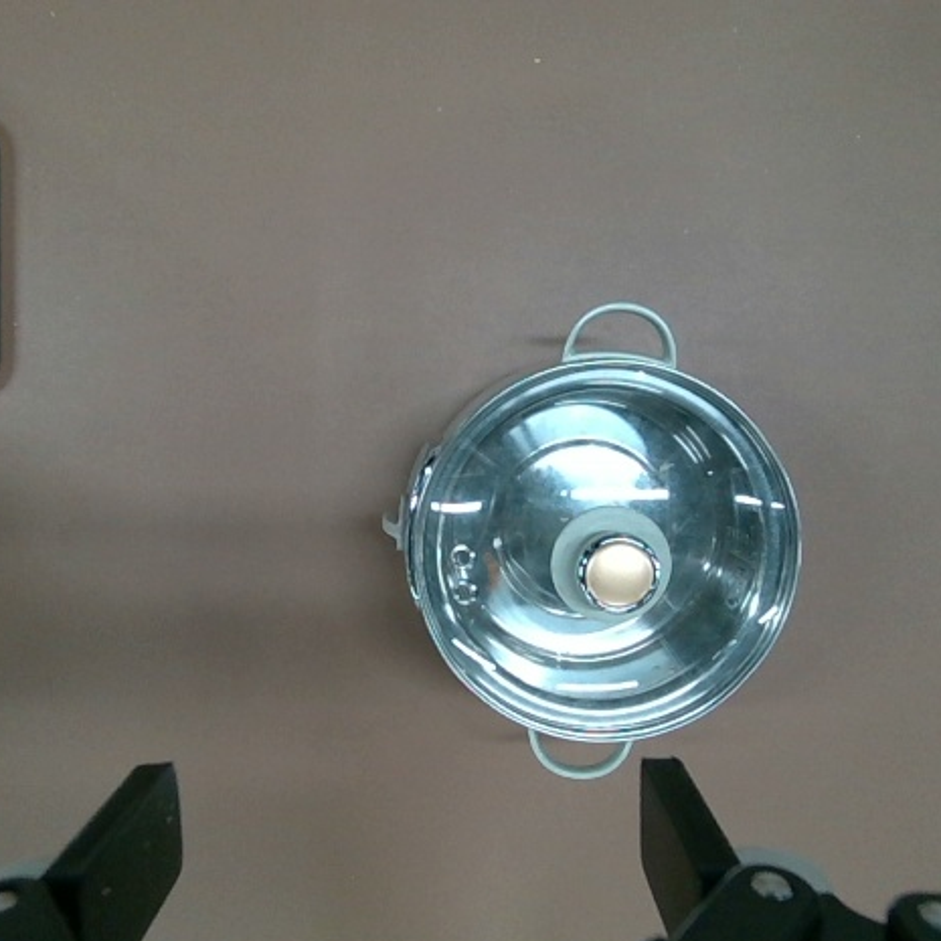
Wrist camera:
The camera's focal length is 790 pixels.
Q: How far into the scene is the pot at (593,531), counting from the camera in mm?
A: 446 mm.
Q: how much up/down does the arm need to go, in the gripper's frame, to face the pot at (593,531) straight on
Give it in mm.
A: Up by 3 mm.
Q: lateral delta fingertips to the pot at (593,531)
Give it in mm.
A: Right by 88 mm.
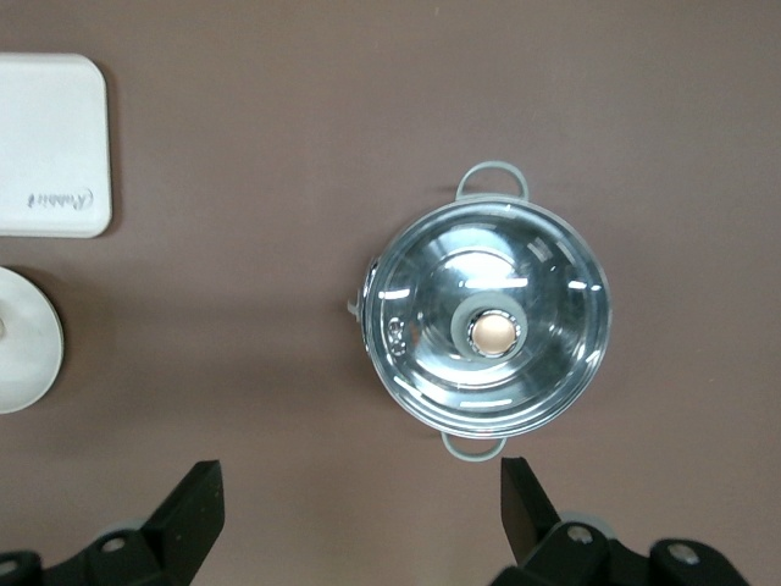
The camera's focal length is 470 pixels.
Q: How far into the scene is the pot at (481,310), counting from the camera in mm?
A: 423 mm.
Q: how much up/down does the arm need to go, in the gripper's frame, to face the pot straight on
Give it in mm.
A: Up by 15 mm.
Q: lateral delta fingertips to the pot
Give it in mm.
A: Right by 92 mm.
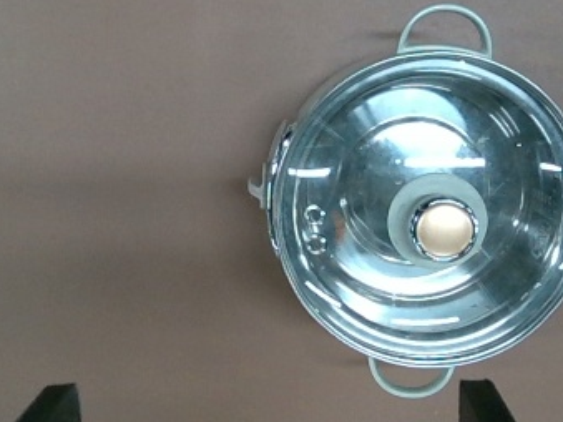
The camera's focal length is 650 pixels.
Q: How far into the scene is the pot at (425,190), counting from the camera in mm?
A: 442 mm.
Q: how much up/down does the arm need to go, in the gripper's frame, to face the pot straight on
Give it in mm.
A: Up by 6 mm.
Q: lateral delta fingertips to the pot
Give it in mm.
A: Right by 91 mm.
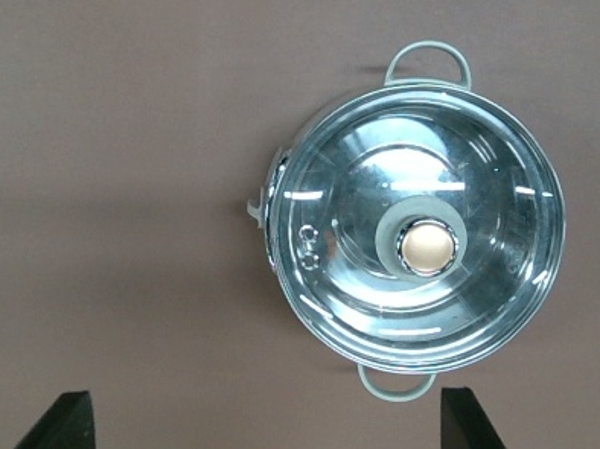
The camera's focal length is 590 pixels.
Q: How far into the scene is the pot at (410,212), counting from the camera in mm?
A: 443 mm.
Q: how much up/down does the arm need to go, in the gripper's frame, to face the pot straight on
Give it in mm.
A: Up by 7 mm.
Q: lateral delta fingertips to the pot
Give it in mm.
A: Right by 91 mm.
